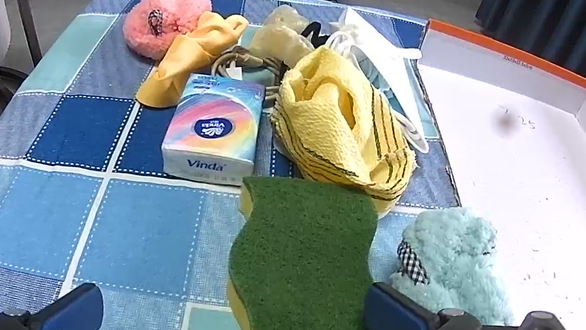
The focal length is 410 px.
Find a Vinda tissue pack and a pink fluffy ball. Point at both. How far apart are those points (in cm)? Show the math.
Vinda tissue pack: pixel (213, 133), depth ≈ 20.3 cm
Pink fluffy ball: pixel (163, 21), depth ≈ 25.8 cm
Gap in the image plane ≈ 9.6 cm
Depth gap = 25.8 − 20.3 = 5.5 cm
Distance = √(gap in the image plane² + depth gap²) = √(9.6² + 5.5²) = 11.1 cm
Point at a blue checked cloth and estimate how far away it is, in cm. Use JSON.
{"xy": [73, 204], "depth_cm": 19.7}
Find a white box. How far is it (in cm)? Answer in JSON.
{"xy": [554, 204], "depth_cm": 22.4}
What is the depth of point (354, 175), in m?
0.18
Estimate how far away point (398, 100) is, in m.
0.21
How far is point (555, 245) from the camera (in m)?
0.20
